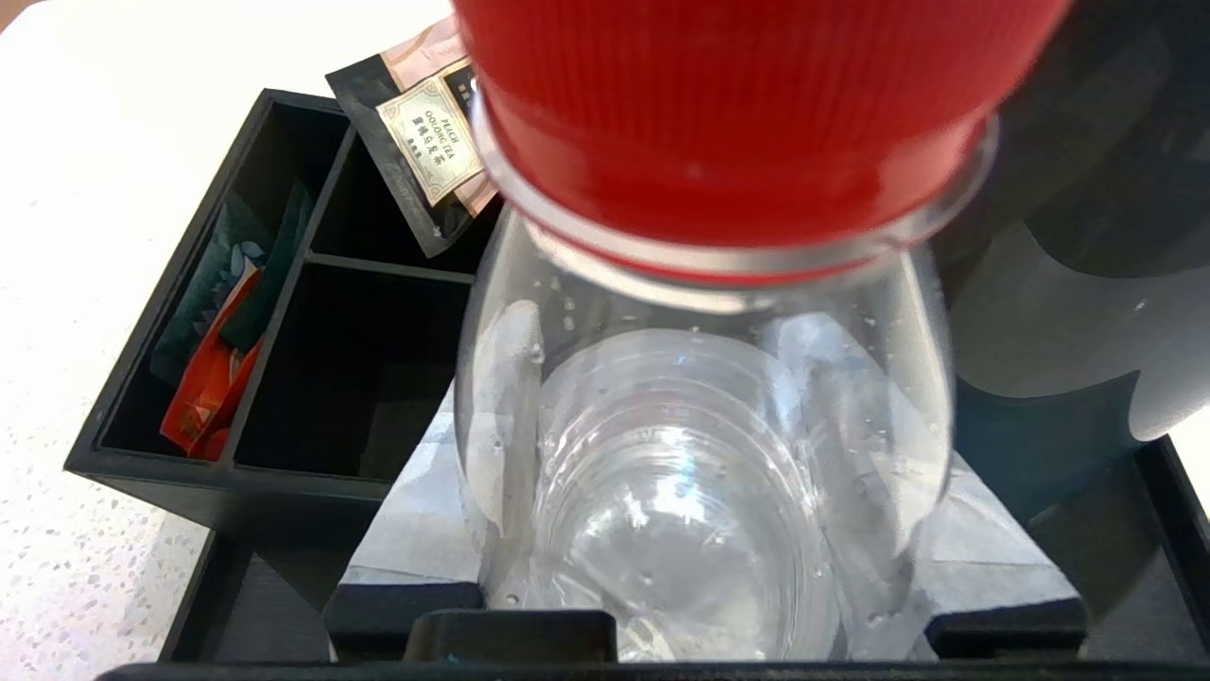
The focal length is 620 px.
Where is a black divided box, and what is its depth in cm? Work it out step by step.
Position in the image: (351, 379)
Edge pixels: (203, 524), (383, 182)
Apparent size = √((383 − 203)² + (524 − 182)²) = 386 px
True size ≈ 15.1 cm
Distance from the camera = focal length × true size ÷ apparent size = 620 × 15.1 ÷ 386 = 24.3 cm
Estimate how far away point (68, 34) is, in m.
0.53
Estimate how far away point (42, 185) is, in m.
0.41
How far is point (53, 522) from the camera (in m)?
0.27
